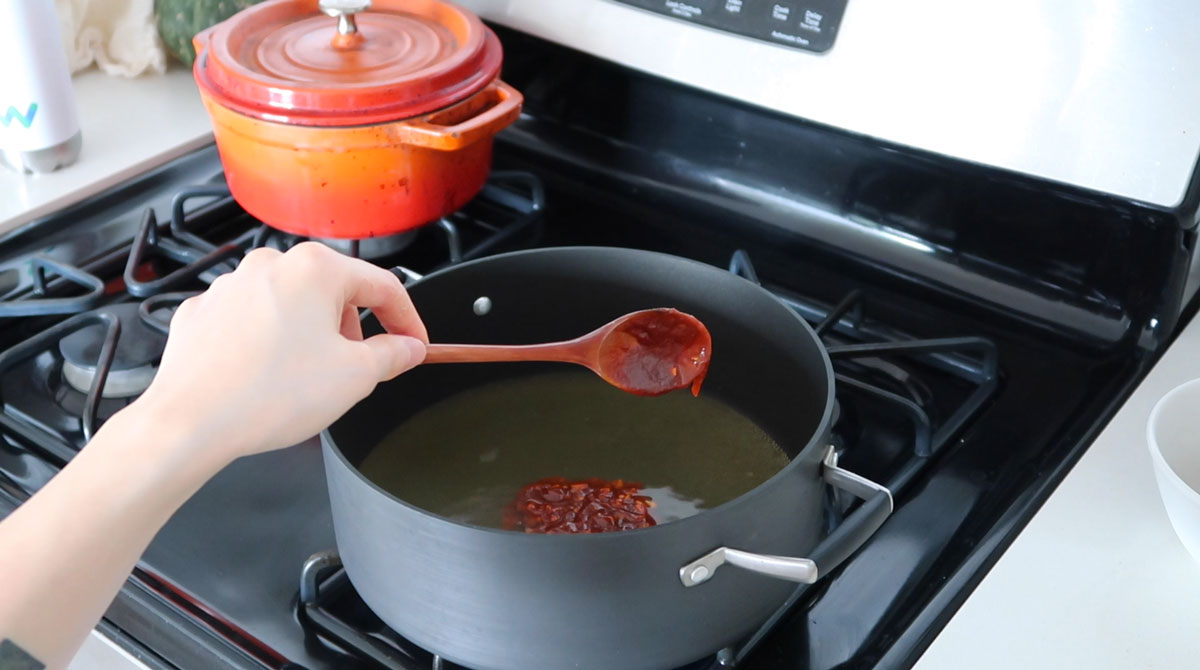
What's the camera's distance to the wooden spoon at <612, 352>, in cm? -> around 87.9 cm
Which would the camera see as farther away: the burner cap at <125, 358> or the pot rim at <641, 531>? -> the burner cap
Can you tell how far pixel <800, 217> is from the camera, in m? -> around 1.079 m
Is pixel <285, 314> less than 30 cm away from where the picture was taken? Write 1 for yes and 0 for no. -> 0
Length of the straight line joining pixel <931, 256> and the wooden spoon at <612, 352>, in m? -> around 0.258 m
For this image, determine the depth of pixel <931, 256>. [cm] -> around 103.4 cm
